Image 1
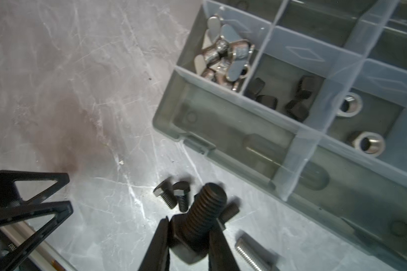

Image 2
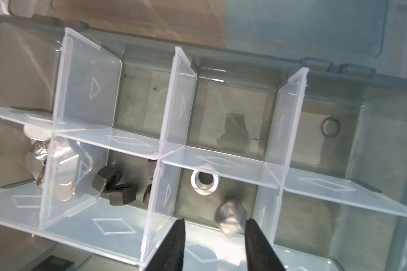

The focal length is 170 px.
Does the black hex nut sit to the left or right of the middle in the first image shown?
right
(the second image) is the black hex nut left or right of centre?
left
